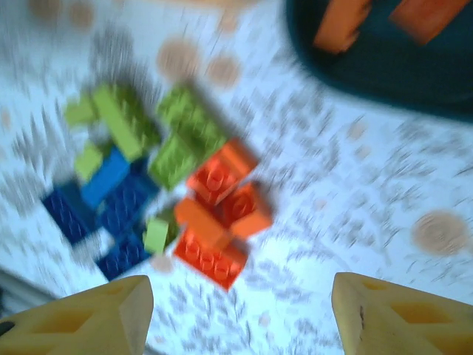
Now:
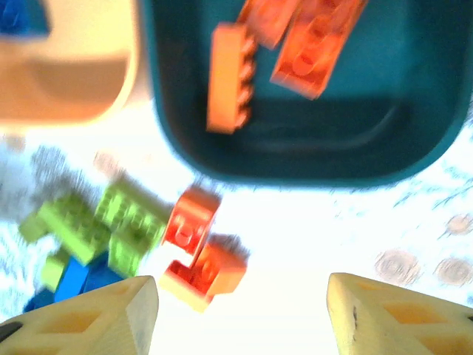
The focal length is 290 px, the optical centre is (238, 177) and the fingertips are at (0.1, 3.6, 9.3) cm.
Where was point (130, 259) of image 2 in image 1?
[175, 167]
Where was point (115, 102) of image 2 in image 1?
out of view
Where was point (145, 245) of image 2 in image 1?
[202, 153]
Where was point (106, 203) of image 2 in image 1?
[170, 101]
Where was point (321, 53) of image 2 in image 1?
out of view
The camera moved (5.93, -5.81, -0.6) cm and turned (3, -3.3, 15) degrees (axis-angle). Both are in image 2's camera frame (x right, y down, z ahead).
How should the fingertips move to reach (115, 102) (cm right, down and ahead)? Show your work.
Match in image 1: out of view, so can't triangulate
Estimated depth ≈ 17.4 cm
Right of the camera = (x - centre x) × depth / focal length = (115 - 238) × 17.4 / 290 = -7.4 cm
Down from the camera = (y - centre y) × depth / focal length = (102 - 177) × 17.4 / 290 = -4.5 cm
Offset = (right, down, depth) - fingertips = (-7.4, -4.5, 17.4) - (0.1, 3.6, 9.3) = (-7.5, -8.1, 8.1) cm
Between the fingers? no
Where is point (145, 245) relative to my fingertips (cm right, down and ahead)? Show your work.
Match in image 1: (202, 153)
Lens distortion: small
With the camera's turn undone = (202, 153) rotated by (-3, 3.3, -15) degrees = (216, 176)
Parallax in x = 216 - 145 = 71 px
Pixels from centre = 216 - 238 = -22 px
Depth = (focal length × move right - pixels from centre × move ahead) / parallax = (290 × 5.93 - (-22) × (-0.6)) / 71 = (1719.7 - 13.2) / 71 = 1706.5 / 71 = 24.0 cm
Right of the camera = (x - centre x) × depth / focal length = (145 - 238) × 24.0 / 290 = -7.7 cm
Down from the camera = (y - centre y) × depth / focal length = (245 - 177) × 24.0 / 290 = 5.6 cm
Offset = (right, down, depth) - fingertips = (-7.7, 5.6, 24.0) - (0.1, 3.6, 9.3) = (-7.8, 2.0, 14.7) cm
Between the fingers? no
